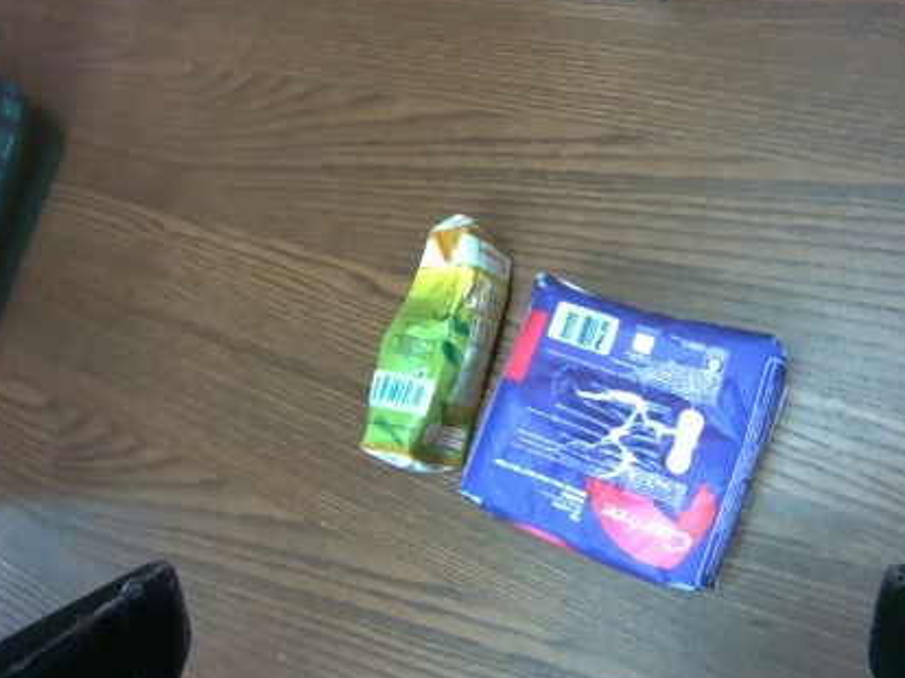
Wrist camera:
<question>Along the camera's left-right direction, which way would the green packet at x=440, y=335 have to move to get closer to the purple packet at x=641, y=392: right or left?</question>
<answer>right</answer>
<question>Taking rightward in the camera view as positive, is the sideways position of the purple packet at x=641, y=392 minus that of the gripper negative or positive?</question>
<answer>positive</answer>
